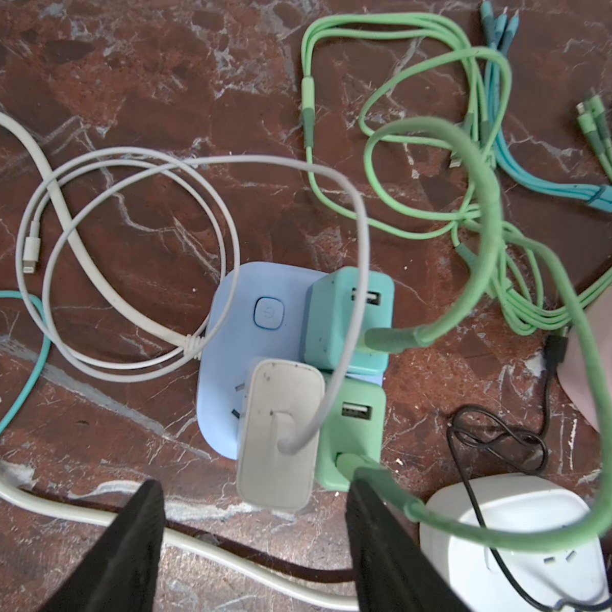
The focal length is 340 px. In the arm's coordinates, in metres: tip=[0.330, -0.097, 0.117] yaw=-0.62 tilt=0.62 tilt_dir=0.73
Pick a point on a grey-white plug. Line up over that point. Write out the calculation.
Grey-white plug: at (266, 478)
Going straight down, the gripper lands at: (242, 477)
Gap right in the image ≈ 0.008 m
Gap up in the image ≈ -0.001 m
Image right, in the arm's axes = (cos(yaw), sin(yaw)) = (cos(-0.62), sin(-0.62)) = (0.814, -0.581)
Image up, in the arm's axes = (-sin(yaw), cos(yaw)) = (0.581, 0.814)
Move = gap right × image right + gap up × image up = 0.008 × (0.814, -0.581) + (-0.001) × (0.581, 0.814) = (0.006, -0.005) m
Goal = tip + move = (0.330, -0.097) + (0.006, -0.005) = (0.336, -0.102) m
Length of the move = √(0.006² + (-0.005)²) = 0.008 m
Lined up before the move (within 0.02 m)? 0.008 < 0.02, so yes
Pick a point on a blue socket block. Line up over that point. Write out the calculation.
Blue socket block: at (223, 371)
Going straight down, the gripper lands at: (242, 477)
Gap right in the image ≈ -0.002 m
Gap up in the image ≈ 0.030 m
Image right, in the arm's axes = (cos(yaw), sin(yaw)) = (cos(-0.62), sin(-0.62)) = (0.814, -0.581)
Image up, in the arm's axes = (-sin(yaw), cos(yaw)) = (0.581, 0.814)
Move = gap right × image right + gap up × image up = -0.002 × (0.814, -0.581) + 0.030 × (0.581, 0.814) = (0.016, 0.026) m
Goal = tip + move = (0.330, -0.097) + (0.016, 0.026) = (0.346, -0.071) m
Length of the move = √(0.016² + 0.026²) = 0.031 m
Lined up before the move (within 0.02 m)? 0.031 ≥ 0.02, so no
